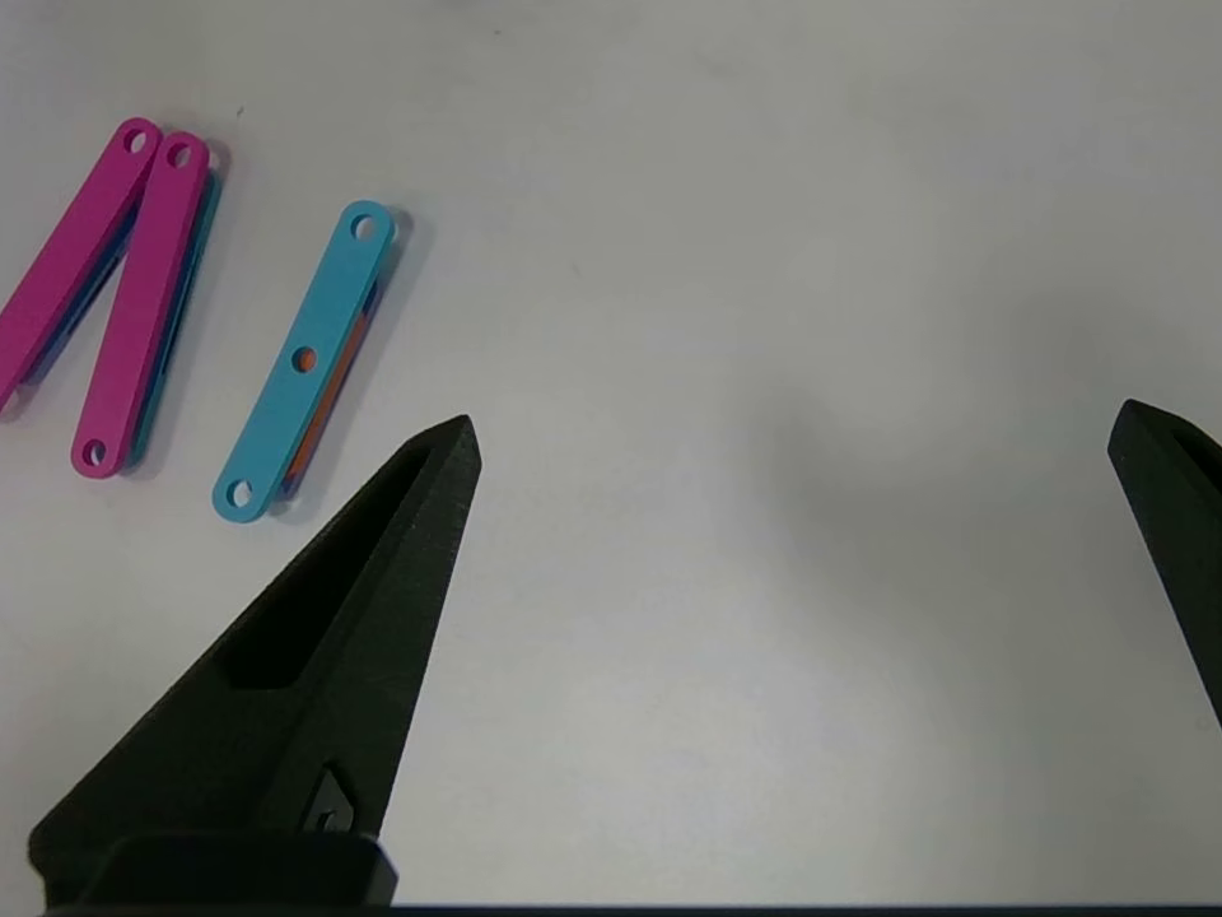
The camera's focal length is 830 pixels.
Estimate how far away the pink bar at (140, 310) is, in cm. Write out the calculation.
Actual span: about 12.9 cm
Edges: (94, 478), (190, 133)
Span in the image = sqrt((190 - 94)^2 + (478 - 133)^2) = 358 px
Distance from the camera = focal length * actual span / span in the image = 830 * 12.9 / 358 = 29.9 cm
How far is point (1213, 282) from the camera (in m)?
0.254
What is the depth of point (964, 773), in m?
0.243
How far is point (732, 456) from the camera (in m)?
0.267
